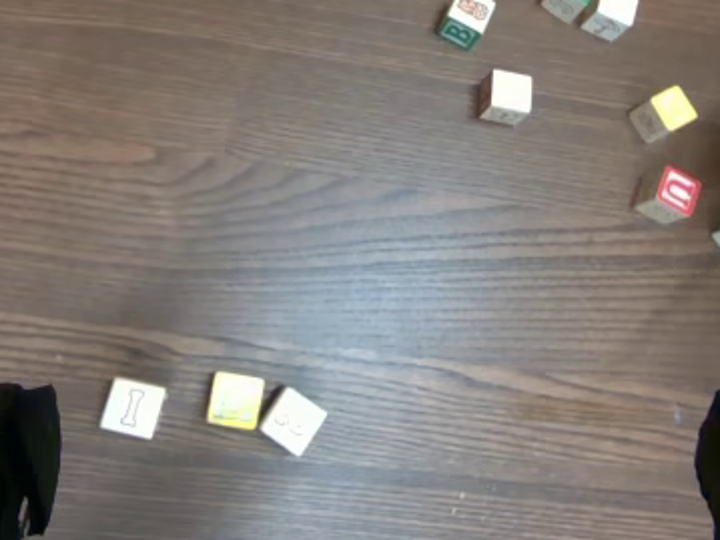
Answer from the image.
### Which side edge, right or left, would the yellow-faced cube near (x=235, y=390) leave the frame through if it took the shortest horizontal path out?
left

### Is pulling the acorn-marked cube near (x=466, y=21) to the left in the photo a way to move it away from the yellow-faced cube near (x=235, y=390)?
no

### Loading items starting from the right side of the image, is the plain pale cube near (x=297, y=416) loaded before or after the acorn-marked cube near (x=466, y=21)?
after

